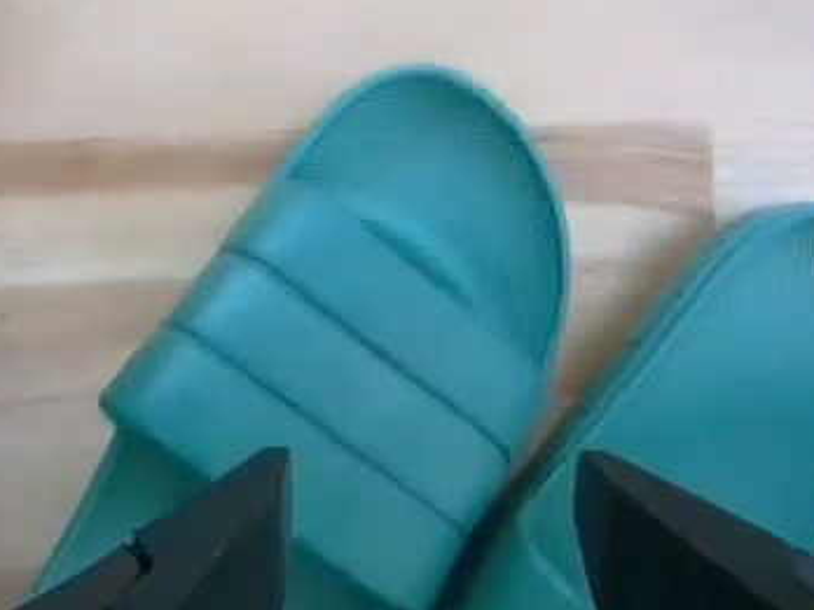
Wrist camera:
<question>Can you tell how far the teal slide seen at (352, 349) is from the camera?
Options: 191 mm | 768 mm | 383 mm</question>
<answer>191 mm</answer>
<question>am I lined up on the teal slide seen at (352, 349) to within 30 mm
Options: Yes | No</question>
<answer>Yes</answer>
